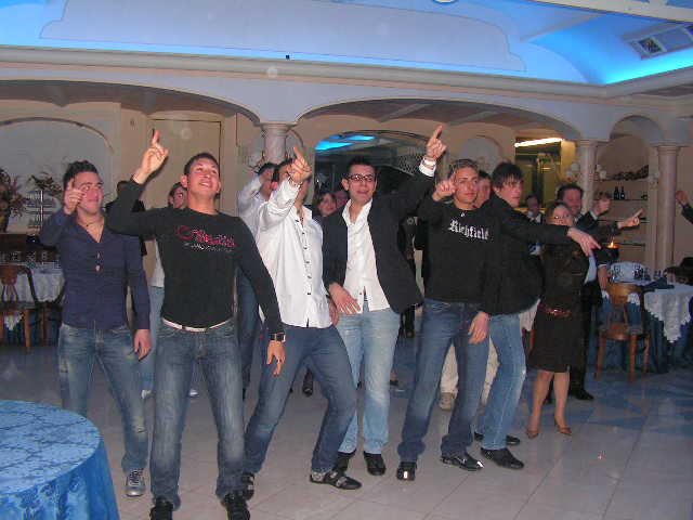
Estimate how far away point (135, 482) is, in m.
3.79
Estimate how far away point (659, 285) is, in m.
6.72
